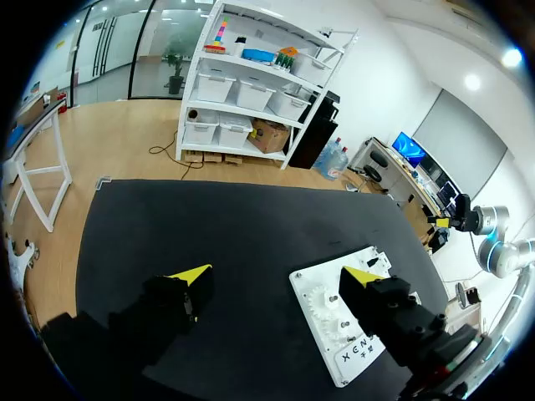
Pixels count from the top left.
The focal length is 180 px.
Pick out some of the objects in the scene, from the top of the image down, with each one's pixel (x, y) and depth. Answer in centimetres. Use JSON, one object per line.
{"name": "white storage bin", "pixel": [304, 66], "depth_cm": 109.9}
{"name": "white storage bin", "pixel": [214, 85], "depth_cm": 101.3}
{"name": "white storage bin", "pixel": [252, 94], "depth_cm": 115.2}
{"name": "white storage bin", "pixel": [286, 105], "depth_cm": 129.1}
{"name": "white storage shelf", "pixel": [230, 105], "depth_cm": 116.3}
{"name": "white storage bin", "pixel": [235, 129], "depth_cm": 135.4}
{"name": "white storage bin", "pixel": [201, 131], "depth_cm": 126.0}
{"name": "cardboard box", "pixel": [268, 137], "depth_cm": 151.4}
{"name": "large water bottle", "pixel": [330, 147], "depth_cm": 202.3}
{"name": "computer monitor", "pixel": [409, 149], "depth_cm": 229.0}
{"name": "white storage shelf", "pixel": [247, 149], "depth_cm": 155.7}
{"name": "cardboard box", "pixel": [191, 156], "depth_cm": 138.1}
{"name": "cardboard box", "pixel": [211, 157], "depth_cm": 145.4}
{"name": "cardboard box", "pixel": [237, 159], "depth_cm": 156.1}
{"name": "large water bottle", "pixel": [333, 167], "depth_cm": 202.3}
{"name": "white desk", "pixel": [397, 178], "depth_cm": 247.5}
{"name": "white plastic gear", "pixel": [318, 306], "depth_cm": 24.7}

